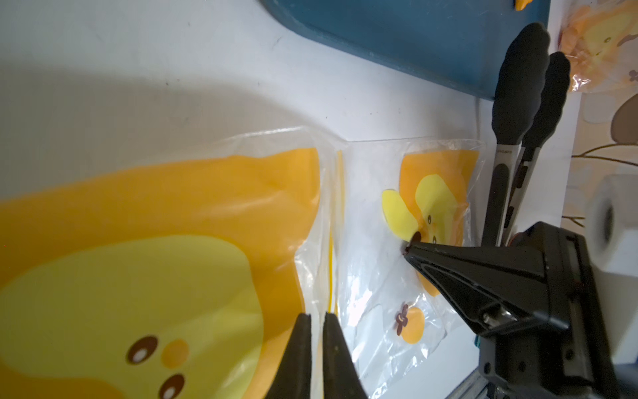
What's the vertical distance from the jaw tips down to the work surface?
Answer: The tips are 31 millimeters up.
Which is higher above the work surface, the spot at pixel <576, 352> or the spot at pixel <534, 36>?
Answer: The spot at pixel <576, 352> is higher.
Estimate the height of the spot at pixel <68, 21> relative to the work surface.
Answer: It's 0 millimeters up.
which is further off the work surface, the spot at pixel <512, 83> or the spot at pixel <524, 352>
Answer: The spot at pixel <524, 352> is higher.
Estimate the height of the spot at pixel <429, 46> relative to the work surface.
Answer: Its height is 0 millimeters.
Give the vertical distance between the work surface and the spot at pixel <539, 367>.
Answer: Its height is 78 millimeters.
